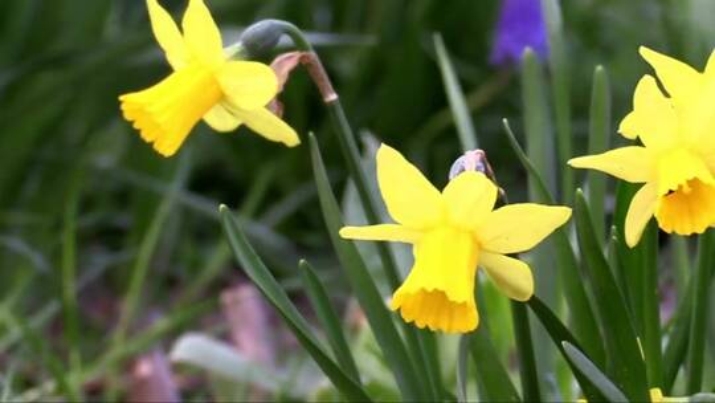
<question>How far is the flower center at (172, 106) from where the picture was taken?</question>
<answer>Seen from the camera, the flower center at (172, 106) lies at a depth of 53.1 centimeters.</answer>
<question>I need to know which is nearer the camera, the narrow strap-shaped leaf at (566, 265) or the yellow daffodil facing camera at (454, 240).</question>
<answer>In the depth comparison of the narrow strap-shaped leaf at (566, 265) and the yellow daffodil facing camera at (454, 240), the closer one is the yellow daffodil facing camera.</answer>
